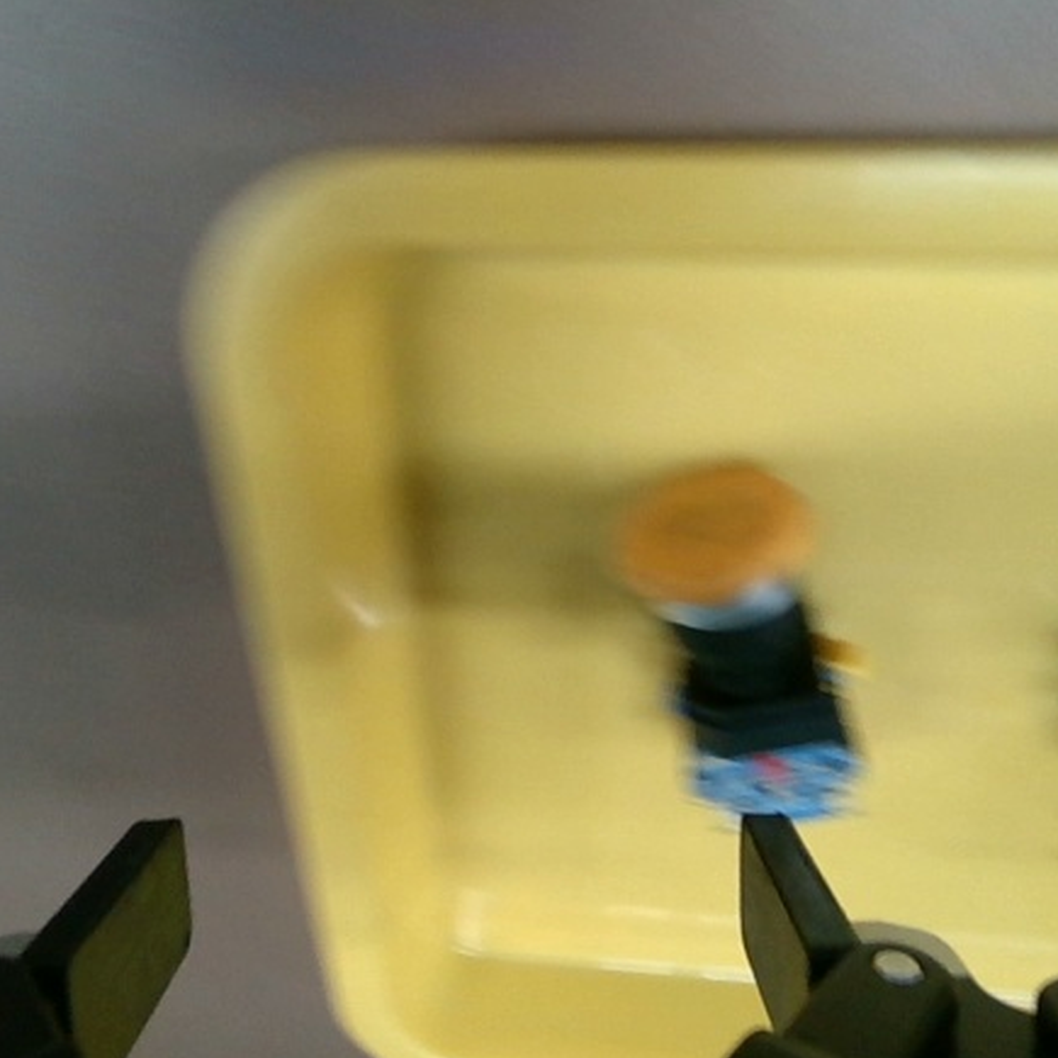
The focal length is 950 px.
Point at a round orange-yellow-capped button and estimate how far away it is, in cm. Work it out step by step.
Position in the image: (723, 529)
Edge pixels: (618, 558), (812, 510)
Apparent size = sqrt((812 - 618)^2 + (558 - 510)^2) = 200 px
Real size ≈ 4.1 cm
Distance = focal length * real size / apparent size = 950 * 4.1 / 200 = 19.5 cm
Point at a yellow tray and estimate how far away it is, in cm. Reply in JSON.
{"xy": [1015, 363], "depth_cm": 17.9}
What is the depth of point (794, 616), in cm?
19.1
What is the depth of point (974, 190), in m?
0.140
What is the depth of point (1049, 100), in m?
0.155
